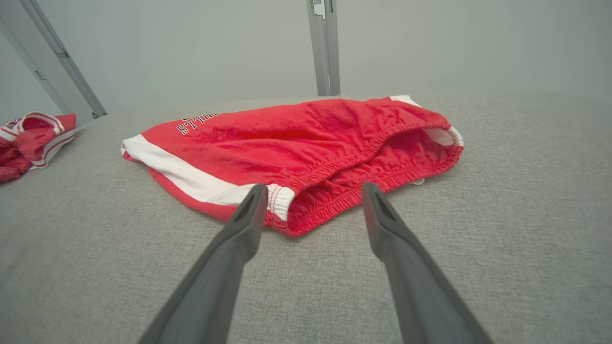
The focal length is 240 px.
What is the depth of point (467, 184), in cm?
21.1
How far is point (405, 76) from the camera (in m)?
0.66
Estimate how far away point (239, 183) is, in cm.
23.2
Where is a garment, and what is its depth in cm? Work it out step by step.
Position in the image: (315, 147)
Edges: (162, 186), (462, 149)
Apparent span = sqrt((462 - 162)**2 + (186 - 149)**2) = 302 px
Real span ~ 31.2 cm
Distance from the camera = focal length * real span / apparent span = 240 * 31.2 / 302 = 24.8 cm
